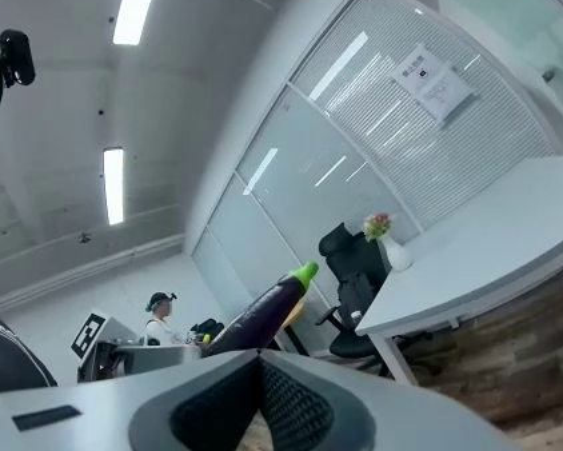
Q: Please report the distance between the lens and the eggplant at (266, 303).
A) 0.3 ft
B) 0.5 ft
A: B
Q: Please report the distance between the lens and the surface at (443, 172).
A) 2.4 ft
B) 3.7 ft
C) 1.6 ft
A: B
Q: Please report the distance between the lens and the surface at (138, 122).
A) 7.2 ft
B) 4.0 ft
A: A
